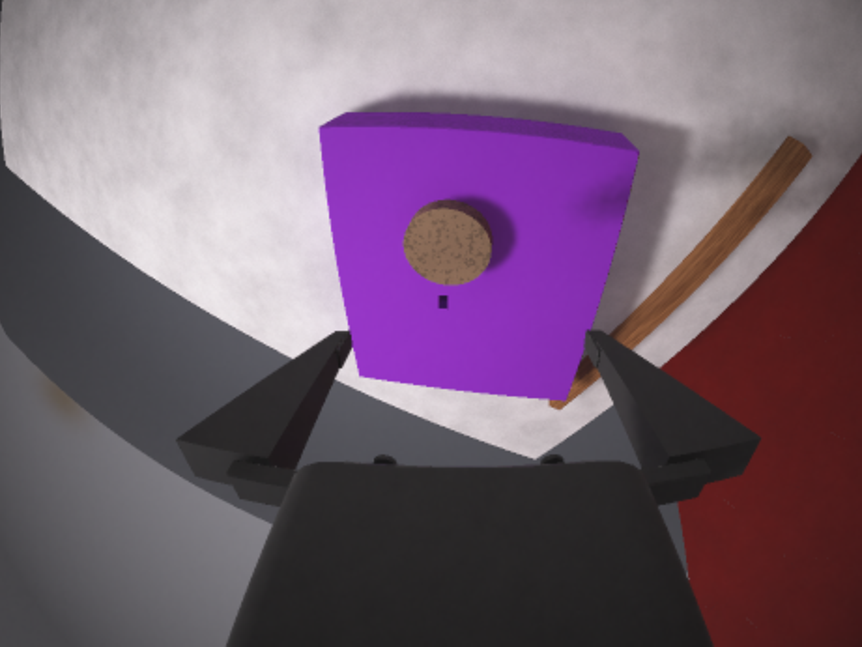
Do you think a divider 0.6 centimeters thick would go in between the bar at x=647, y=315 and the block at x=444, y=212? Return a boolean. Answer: True
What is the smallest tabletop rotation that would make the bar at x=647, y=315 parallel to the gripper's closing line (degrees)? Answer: 61
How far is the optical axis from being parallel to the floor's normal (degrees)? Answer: 43
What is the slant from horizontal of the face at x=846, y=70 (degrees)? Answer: 0
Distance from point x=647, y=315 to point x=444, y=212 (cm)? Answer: 17.4
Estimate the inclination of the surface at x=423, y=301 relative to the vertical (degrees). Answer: 90
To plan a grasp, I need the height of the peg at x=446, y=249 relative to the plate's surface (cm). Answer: 1.2
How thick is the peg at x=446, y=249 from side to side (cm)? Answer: 5.0
